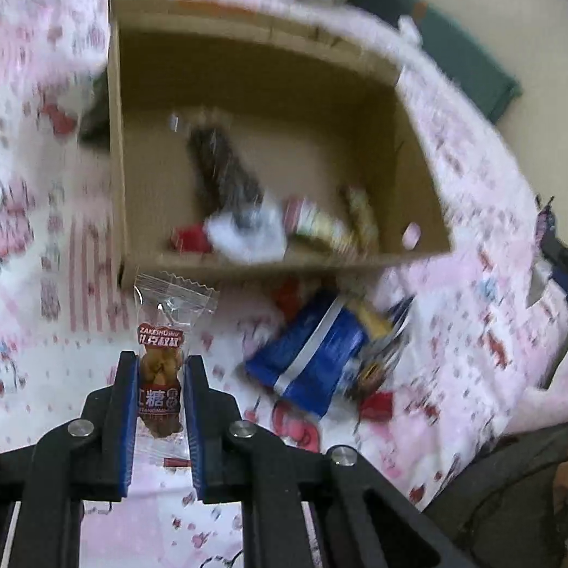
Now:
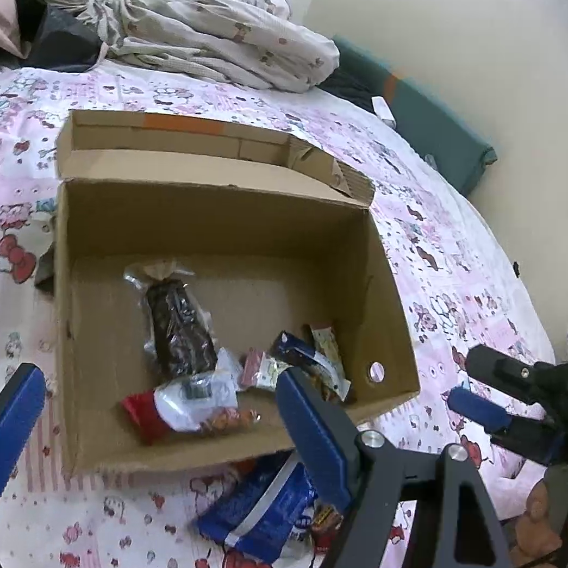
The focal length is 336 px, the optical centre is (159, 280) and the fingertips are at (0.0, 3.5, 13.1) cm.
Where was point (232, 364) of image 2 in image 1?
[277, 205]
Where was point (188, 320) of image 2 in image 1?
[232, 163]
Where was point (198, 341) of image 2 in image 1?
[244, 179]
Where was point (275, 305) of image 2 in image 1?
[312, 165]
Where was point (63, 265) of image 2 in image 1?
[115, 100]
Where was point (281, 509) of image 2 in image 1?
[330, 352]
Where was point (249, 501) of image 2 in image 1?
[297, 342]
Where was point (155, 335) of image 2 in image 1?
[201, 174]
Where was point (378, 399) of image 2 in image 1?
[413, 252]
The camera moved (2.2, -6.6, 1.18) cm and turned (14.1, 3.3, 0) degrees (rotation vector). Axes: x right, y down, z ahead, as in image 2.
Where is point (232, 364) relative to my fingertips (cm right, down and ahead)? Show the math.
In image 1: (277, 205)
Lens distortion: too large to triangulate
Depth by eye ~ 28.1 cm
Right of the camera ~ 6.4 cm
Down from the camera ~ 7.4 cm
Offset = (right, down, depth) - fingertips = (6.4, 7.4, 28.1) - (0.0, 3.5, 13.1) = (6.4, 3.9, 15.0) cm
Between the fingers? no
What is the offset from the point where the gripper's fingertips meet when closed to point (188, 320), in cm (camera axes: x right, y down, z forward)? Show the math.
In image 1: (232, 163)
Lens distortion: too large to triangulate
Depth by eye ~ 28.6 cm
Right of the camera = (x - centre x) * depth / focal length = (188 - 159) * 28.6 / 336 = 2.5 cm
Down from the camera = (y - centre y) * depth / focal length = (320 - 280) * 28.6 / 336 = 3.4 cm
Offset = (right, down, depth) - fingertips = (2.5, 3.4, 28.6) - (0.0, 3.5, 13.1) = (2.5, -0.1, 15.5) cm
Between the fingers? no
